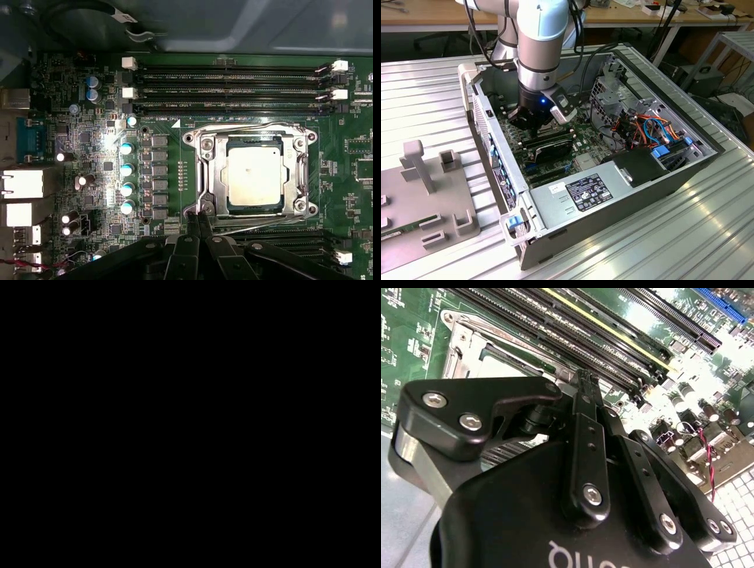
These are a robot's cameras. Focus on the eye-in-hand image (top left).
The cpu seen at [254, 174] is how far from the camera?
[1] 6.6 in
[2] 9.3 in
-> [1] 6.6 in
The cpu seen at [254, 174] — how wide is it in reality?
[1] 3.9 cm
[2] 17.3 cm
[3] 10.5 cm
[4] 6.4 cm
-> [1] 3.9 cm
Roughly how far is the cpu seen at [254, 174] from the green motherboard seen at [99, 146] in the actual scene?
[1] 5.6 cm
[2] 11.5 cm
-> [2] 11.5 cm
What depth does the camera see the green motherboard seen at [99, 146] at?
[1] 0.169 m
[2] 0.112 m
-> [1] 0.169 m
